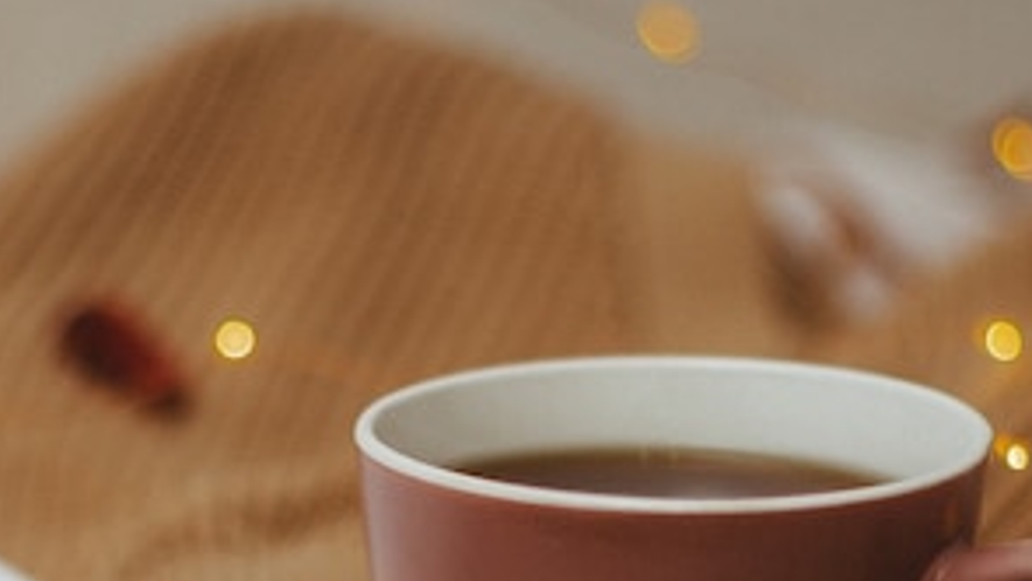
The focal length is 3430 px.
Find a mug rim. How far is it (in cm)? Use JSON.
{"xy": [683, 369], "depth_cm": 51.1}
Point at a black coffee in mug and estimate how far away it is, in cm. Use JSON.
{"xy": [669, 474], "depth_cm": 51.0}
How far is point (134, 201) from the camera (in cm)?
76.5
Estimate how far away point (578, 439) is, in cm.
51.1
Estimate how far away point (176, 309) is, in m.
0.745
